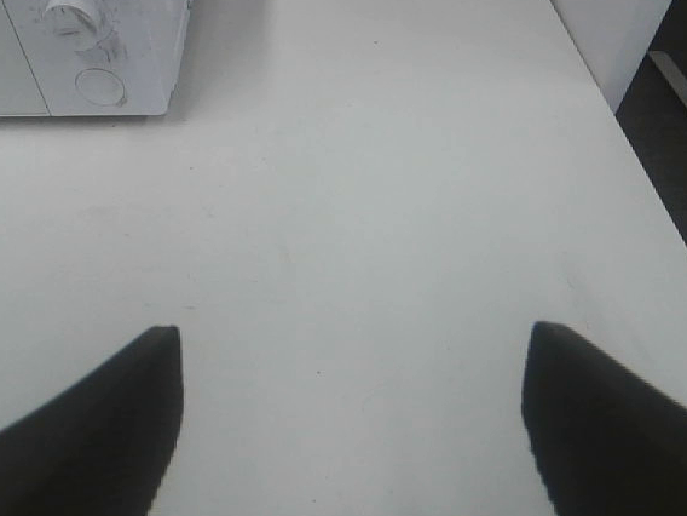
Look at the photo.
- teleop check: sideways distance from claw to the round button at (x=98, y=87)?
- 19.2 cm to the left.
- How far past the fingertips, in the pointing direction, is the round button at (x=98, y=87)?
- 38.1 cm.
